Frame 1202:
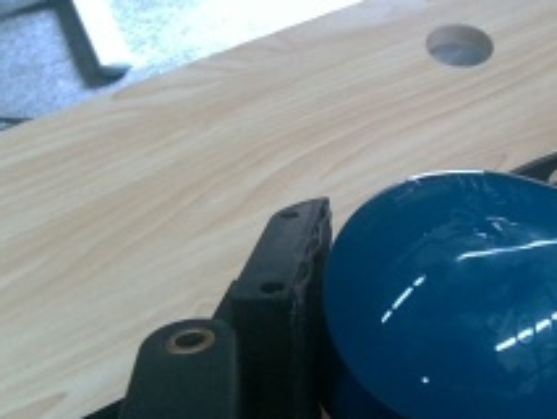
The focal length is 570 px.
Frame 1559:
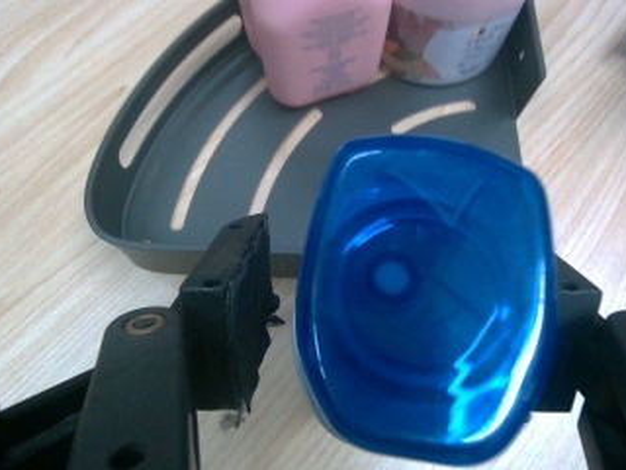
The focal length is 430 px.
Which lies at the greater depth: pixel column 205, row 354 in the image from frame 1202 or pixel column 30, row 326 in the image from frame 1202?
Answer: pixel column 30, row 326 in the image from frame 1202
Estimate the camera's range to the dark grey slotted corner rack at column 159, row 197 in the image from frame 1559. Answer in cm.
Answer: 23.7 centimetres
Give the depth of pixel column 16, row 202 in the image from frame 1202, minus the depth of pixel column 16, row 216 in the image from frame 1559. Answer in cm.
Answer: 13.0 centimetres
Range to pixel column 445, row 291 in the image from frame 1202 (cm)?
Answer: 6.7 centimetres
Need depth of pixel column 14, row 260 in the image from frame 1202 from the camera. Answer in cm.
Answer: 34.1 centimetres
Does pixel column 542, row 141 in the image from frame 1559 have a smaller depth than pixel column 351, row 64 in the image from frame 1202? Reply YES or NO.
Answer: YES
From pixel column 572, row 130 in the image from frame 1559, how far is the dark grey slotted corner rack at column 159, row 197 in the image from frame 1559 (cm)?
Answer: 24.6 centimetres
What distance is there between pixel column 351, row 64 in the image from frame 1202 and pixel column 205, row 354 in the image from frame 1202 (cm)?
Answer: 36.2 centimetres
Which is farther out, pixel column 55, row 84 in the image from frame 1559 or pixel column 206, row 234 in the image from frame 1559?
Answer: pixel column 55, row 84 in the image from frame 1559
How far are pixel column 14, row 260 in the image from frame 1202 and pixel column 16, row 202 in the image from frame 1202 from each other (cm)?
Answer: 4.2 centimetres
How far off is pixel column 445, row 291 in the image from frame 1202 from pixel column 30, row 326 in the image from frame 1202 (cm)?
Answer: 29.0 centimetres
